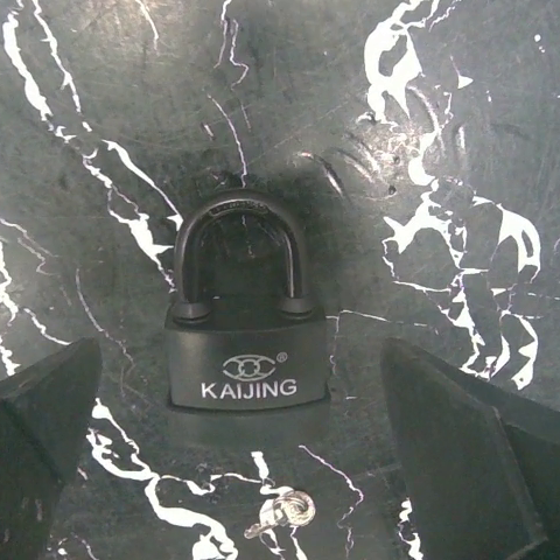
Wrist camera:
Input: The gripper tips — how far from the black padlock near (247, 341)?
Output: about 0.9 centimeters
